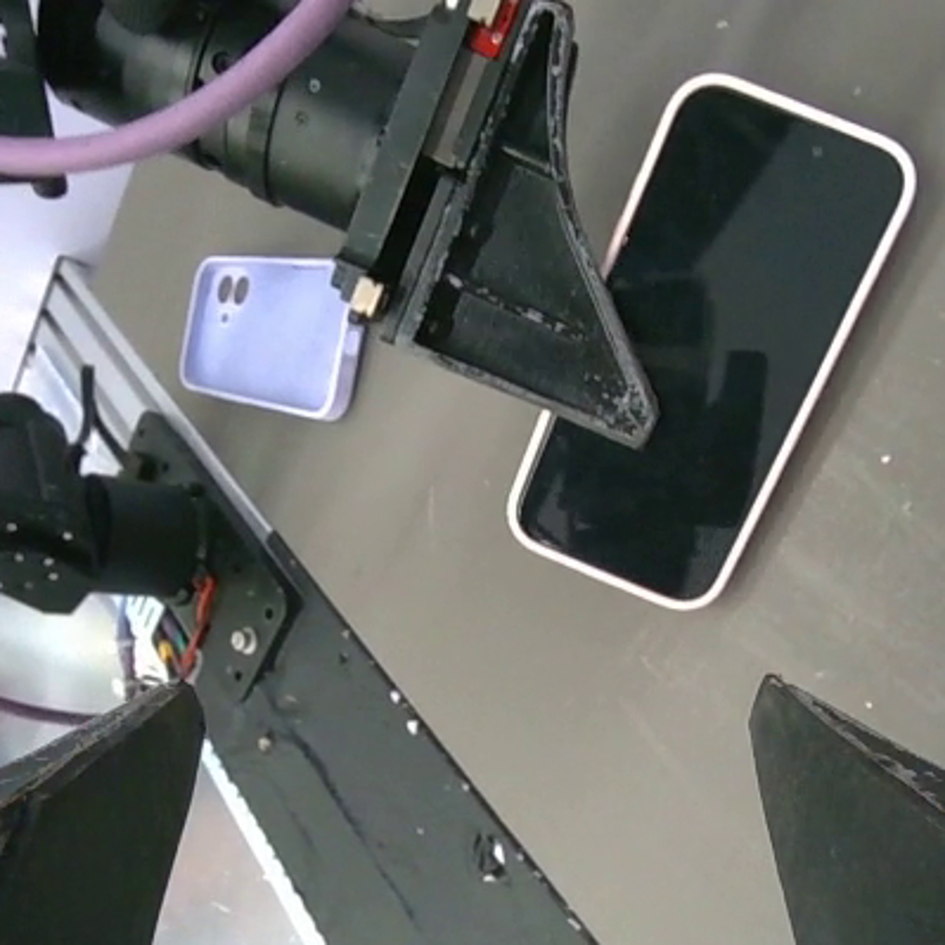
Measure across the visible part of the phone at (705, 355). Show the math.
Physical size ≈ 16.5 cm
Edge pixels: (609, 584), (810, 106)
Size in the image = √((810 − 609)² + (584 − 106)²) = 519 px
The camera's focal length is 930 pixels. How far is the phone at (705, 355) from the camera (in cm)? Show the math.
Depth = focal length × physical size / size in the image = 930 × 16.5 / 519 = 29.6 cm
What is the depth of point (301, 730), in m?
0.447
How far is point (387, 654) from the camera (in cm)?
41.5
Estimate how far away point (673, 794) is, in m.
0.315
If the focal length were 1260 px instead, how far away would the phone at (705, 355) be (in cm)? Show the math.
Depth = focal length × physical size / size in the image = 1260 × 16.5 / 519 = 40.1 cm
